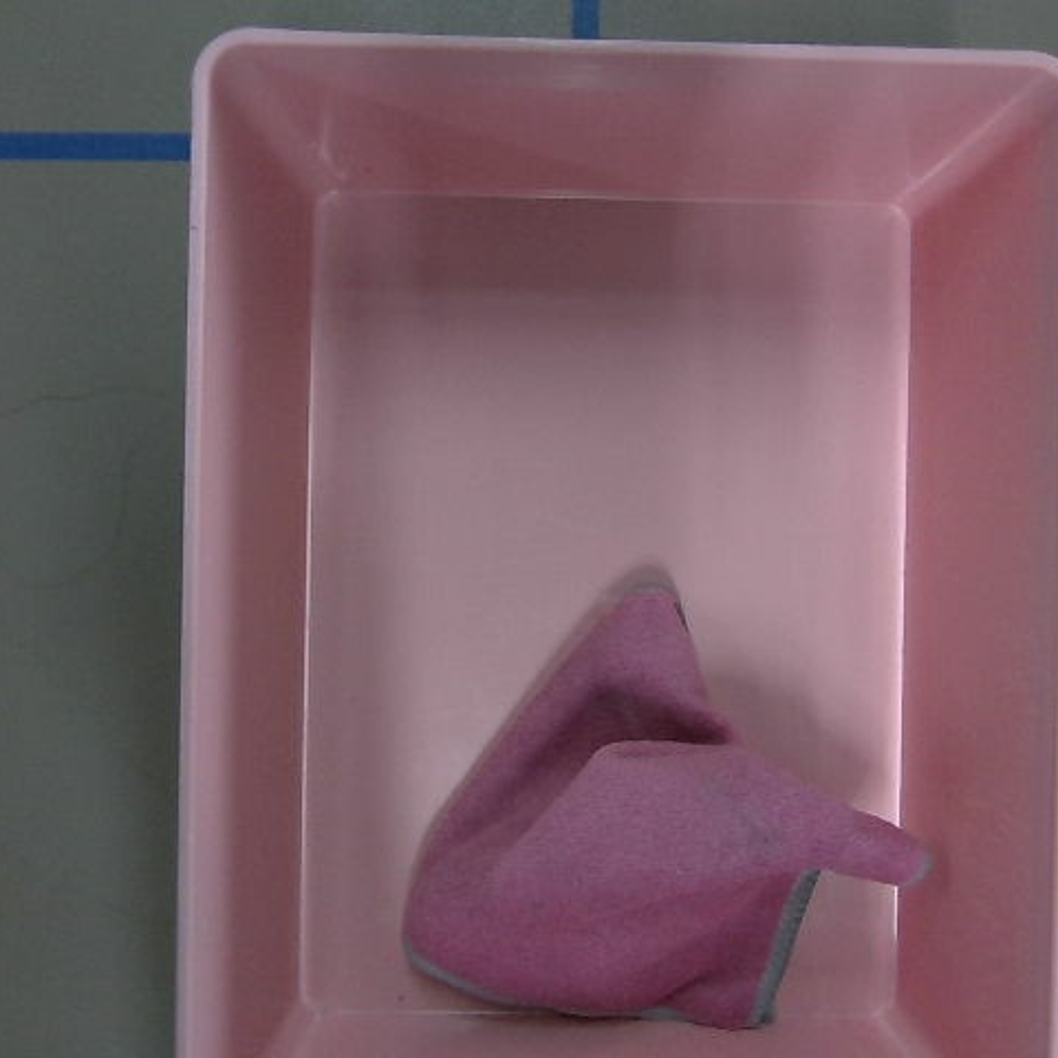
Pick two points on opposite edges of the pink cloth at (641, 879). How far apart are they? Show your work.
Physical span: about 14.2 cm
Edges: (501, 736), (773, 1013)
Span in the image = sqrt((773 - 501)^2 + (1013 - 736)^2) = 388 px
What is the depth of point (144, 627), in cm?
37.9
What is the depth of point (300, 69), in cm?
29.1
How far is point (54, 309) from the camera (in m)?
0.378
